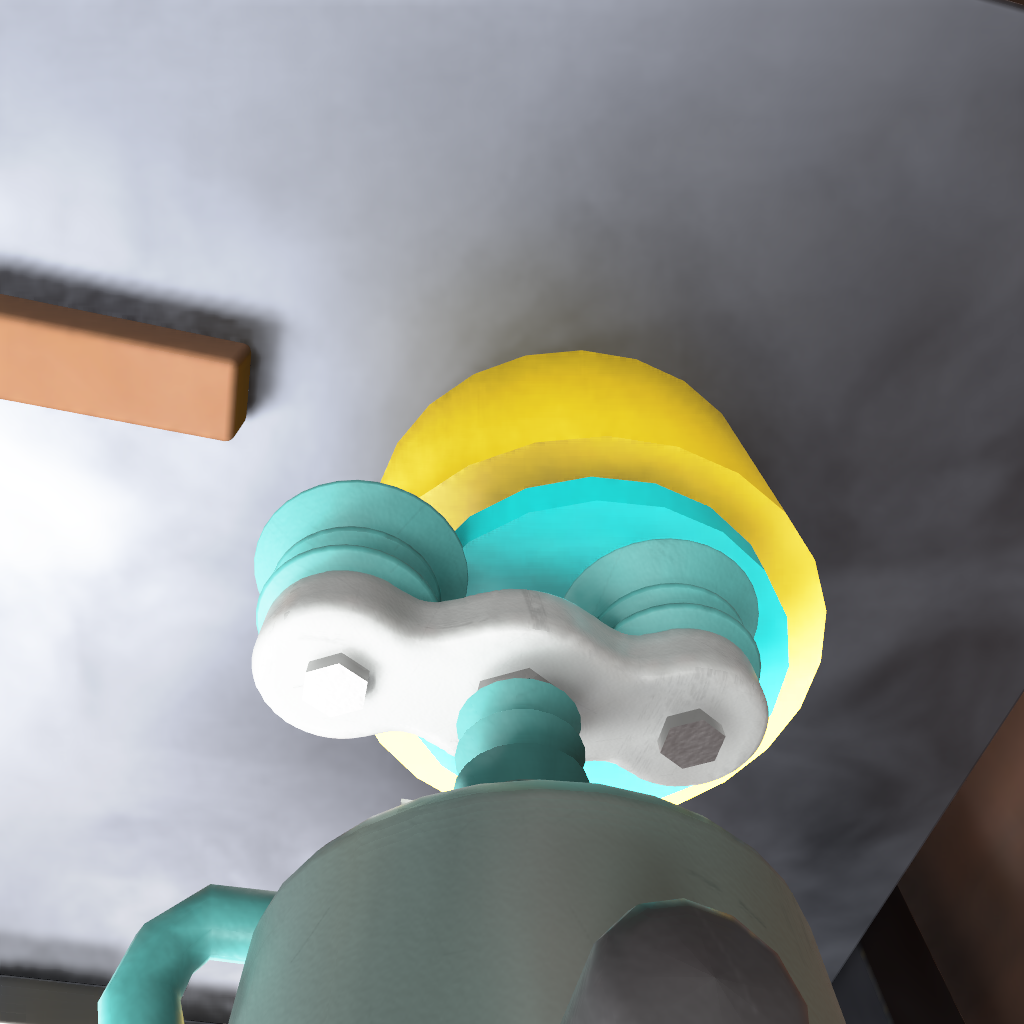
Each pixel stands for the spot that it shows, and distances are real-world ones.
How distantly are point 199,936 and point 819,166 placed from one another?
17.7 cm

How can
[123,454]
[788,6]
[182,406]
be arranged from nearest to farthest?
1. [788,6]
2. [182,406]
3. [123,454]

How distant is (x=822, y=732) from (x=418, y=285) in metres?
0.177

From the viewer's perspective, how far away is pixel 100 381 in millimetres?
181

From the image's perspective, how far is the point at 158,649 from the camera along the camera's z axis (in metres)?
0.233

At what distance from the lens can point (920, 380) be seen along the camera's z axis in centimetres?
20.0

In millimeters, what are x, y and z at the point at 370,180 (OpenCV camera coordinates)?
(-30, -70, 176)

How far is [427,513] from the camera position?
4.89 inches

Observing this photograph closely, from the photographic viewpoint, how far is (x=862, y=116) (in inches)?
6.79

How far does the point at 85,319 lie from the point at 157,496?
48mm

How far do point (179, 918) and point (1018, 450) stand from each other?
213mm

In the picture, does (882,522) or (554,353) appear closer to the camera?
(554,353)

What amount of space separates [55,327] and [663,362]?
13.3cm

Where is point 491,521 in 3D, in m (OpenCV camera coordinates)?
(-0.003, 0.001, 0.129)

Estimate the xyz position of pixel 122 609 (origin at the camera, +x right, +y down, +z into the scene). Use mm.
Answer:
(-105, 26, 227)

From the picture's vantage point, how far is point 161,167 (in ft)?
0.572

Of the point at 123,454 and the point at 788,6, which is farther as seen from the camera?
the point at 123,454

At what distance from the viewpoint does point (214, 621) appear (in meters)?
0.229

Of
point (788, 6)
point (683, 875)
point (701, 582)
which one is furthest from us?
point (788, 6)

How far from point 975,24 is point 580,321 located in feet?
0.314

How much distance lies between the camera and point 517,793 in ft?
0.213

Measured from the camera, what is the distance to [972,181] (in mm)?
179

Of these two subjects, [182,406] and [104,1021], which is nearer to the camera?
[104,1021]
